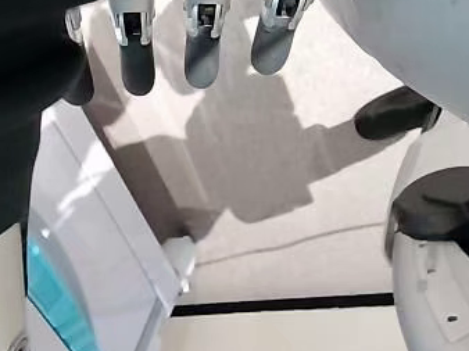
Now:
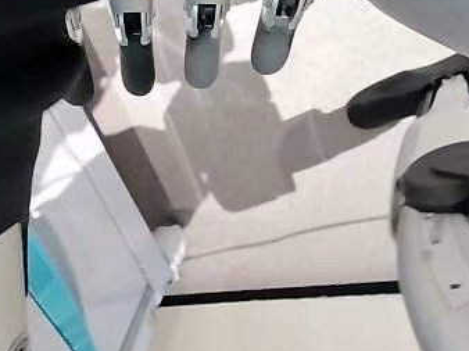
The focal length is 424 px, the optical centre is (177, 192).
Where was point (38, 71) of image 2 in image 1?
on the gripper
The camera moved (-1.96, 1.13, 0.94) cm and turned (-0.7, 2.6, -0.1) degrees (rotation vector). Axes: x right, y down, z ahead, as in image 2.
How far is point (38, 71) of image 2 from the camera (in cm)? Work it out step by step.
In image 1: it moves with the camera, so can't triangulate
Depth by eye: about 5.6 cm
